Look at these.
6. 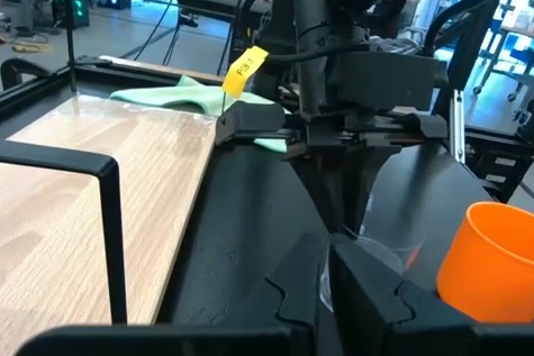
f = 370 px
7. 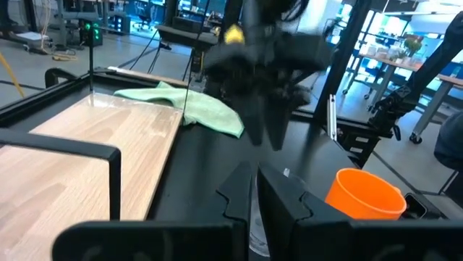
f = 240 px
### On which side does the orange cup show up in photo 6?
right

